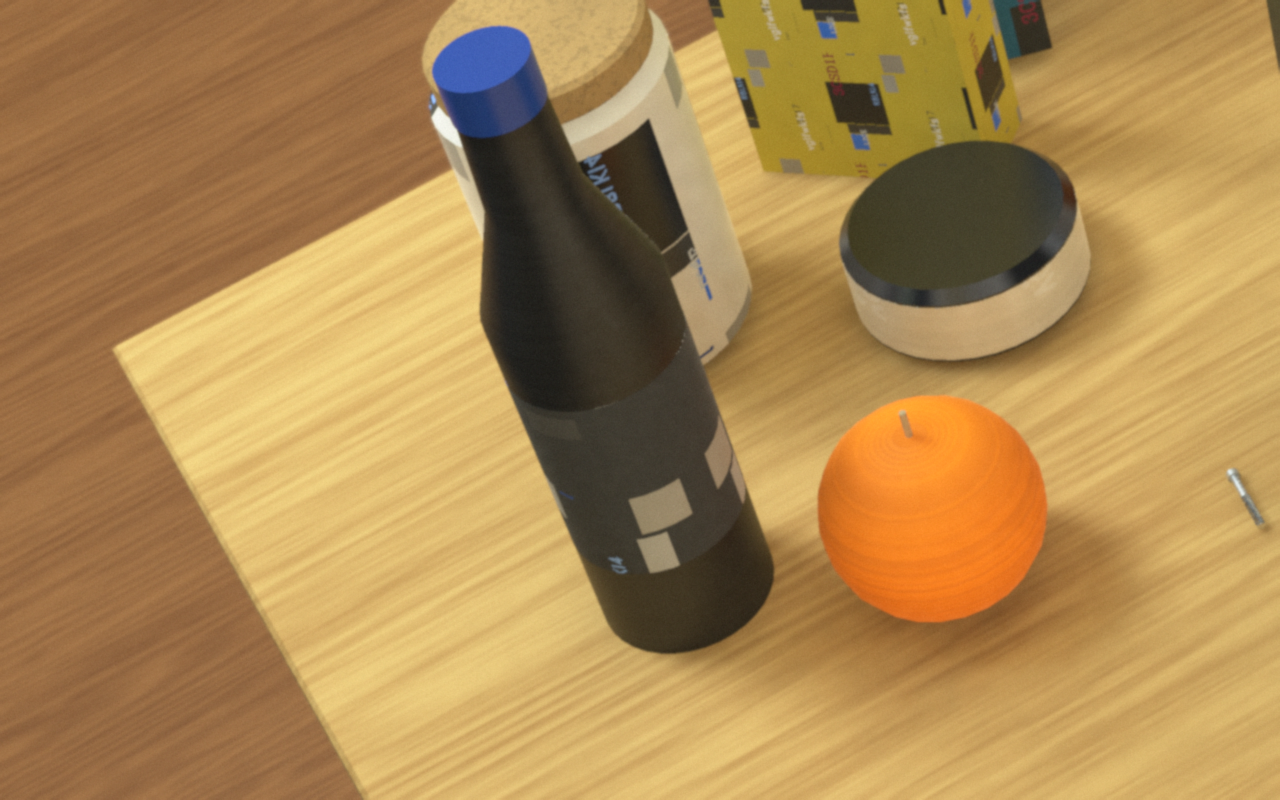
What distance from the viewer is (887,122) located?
1.195 metres

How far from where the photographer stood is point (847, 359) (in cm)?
115.4

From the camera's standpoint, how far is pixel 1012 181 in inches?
45.02

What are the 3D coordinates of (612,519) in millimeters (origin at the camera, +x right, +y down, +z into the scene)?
(-9, 38, 1033)

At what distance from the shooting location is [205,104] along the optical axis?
2488 millimetres

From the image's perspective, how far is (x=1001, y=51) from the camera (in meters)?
1.195

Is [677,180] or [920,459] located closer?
[920,459]

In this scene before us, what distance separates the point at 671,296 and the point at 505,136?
87 mm

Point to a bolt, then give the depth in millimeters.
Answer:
[1245, 497], 1051 millimeters

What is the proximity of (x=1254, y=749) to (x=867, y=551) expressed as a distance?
5.23 inches

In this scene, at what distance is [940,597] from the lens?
101.9 cm

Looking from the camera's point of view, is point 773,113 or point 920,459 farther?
point 773,113

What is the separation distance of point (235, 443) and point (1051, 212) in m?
0.316

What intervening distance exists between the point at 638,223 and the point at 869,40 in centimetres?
12.0

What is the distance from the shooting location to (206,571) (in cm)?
211.3

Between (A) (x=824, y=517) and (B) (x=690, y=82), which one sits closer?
(A) (x=824, y=517)

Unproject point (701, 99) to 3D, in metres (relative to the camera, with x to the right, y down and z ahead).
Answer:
(0.024, -0.118, 1.283)

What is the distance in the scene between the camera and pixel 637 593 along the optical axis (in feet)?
3.468
